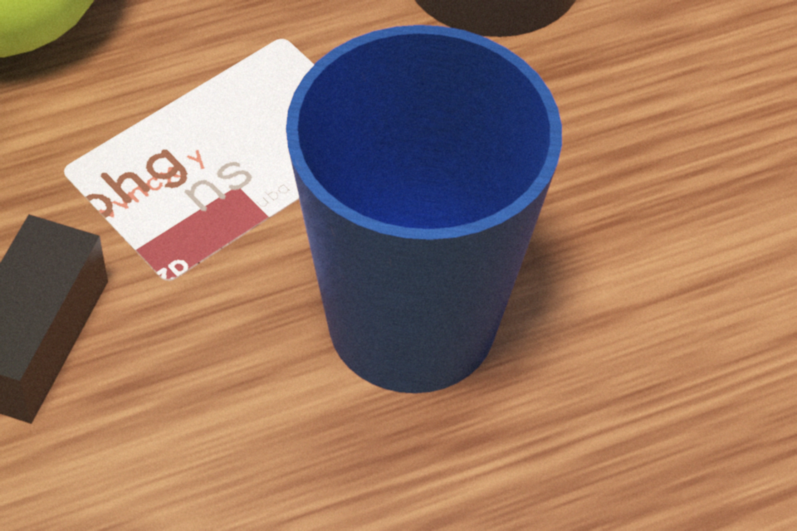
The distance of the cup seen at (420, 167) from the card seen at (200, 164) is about 8 centimetres.
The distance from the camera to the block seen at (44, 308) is 49 centimetres.
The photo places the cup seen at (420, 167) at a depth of 50 centimetres.
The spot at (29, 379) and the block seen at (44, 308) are 2 centimetres apart.
